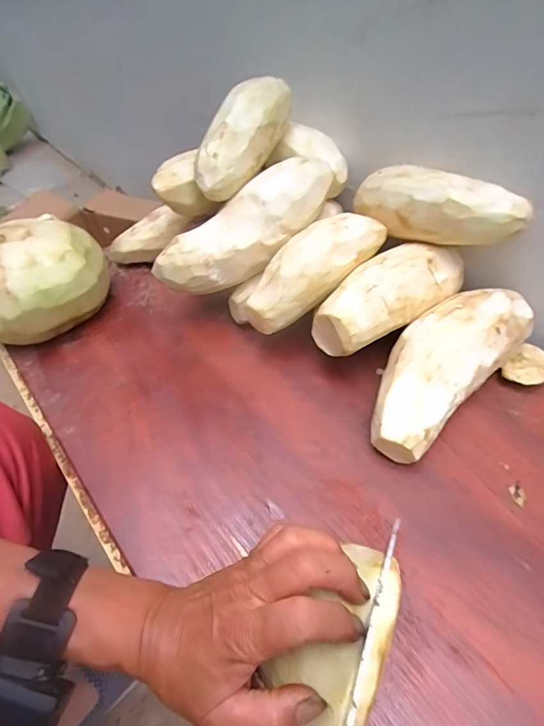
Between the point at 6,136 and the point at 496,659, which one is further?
the point at 6,136

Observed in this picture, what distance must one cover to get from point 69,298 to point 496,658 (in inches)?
18.11

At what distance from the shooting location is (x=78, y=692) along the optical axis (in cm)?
44.6

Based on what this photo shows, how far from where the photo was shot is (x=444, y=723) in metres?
0.256

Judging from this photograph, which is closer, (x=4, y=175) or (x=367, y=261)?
(x=367, y=261)

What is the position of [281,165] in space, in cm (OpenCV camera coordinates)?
(0.9, -18.6, 39.4)

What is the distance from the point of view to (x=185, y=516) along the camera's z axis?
0.341 metres

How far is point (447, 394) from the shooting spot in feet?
1.084

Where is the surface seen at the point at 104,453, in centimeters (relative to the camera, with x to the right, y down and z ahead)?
(-15.2, 8.2, 37.9)

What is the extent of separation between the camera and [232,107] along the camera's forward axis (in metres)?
0.381

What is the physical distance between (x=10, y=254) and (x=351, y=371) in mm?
344

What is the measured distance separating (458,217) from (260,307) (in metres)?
0.182

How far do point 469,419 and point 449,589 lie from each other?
14.1 cm

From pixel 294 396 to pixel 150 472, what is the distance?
0.147 m

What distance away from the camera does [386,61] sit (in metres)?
0.398

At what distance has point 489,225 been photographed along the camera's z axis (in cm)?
34.2

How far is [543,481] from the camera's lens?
0.339 metres

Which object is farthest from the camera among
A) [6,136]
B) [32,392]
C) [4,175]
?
[6,136]

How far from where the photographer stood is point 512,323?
35.2 cm

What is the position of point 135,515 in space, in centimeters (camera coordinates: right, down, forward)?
(-11.2, 12.5, 34.2)

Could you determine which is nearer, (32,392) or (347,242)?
(347,242)

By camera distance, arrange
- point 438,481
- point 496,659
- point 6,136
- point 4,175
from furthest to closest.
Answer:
1. point 6,136
2. point 4,175
3. point 438,481
4. point 496,659

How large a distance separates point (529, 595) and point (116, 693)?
1.479 ft
